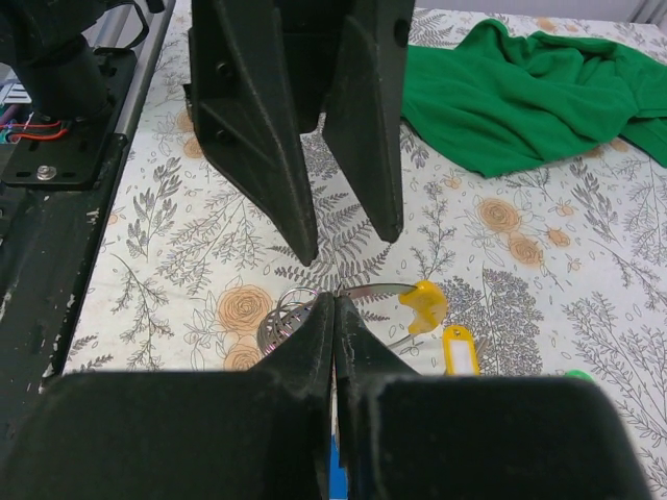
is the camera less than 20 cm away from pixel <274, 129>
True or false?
True.

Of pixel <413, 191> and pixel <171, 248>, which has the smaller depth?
Pixel <171, 248>.

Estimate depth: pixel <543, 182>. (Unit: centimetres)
39.6 cm.

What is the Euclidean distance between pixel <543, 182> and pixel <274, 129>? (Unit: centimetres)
34.3 cm.

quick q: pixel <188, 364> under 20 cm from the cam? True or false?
False.

